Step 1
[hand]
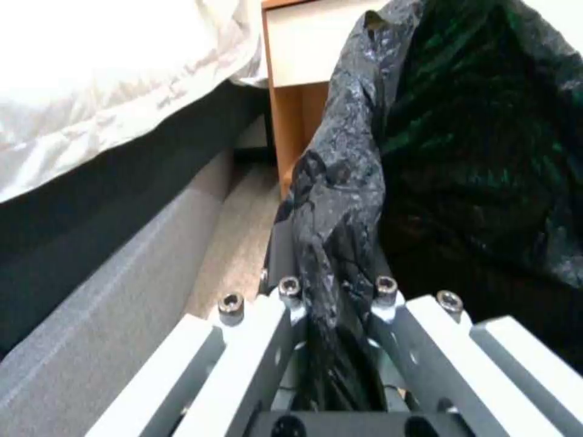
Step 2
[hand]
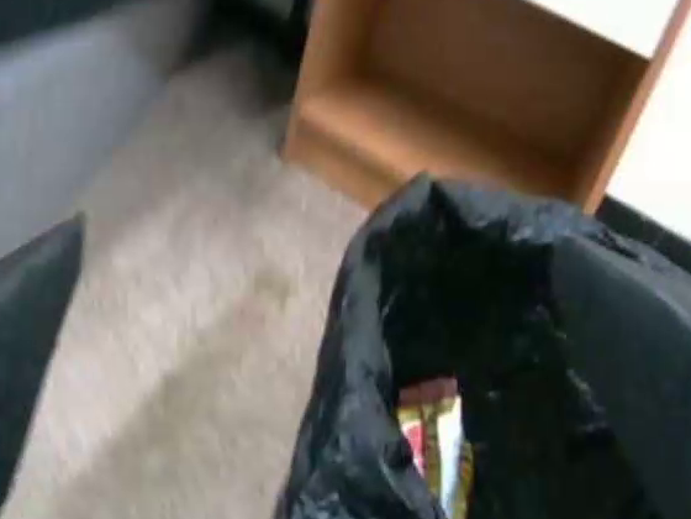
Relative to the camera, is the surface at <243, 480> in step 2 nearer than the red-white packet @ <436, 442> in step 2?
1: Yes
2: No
2
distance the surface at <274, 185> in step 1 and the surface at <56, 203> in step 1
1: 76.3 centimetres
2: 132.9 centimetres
1
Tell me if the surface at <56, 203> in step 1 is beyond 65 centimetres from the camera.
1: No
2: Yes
1
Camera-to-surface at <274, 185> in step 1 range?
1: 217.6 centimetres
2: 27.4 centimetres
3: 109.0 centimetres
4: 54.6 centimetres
3
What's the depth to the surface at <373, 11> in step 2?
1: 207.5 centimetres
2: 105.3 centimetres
2
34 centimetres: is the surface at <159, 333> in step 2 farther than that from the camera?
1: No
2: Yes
2
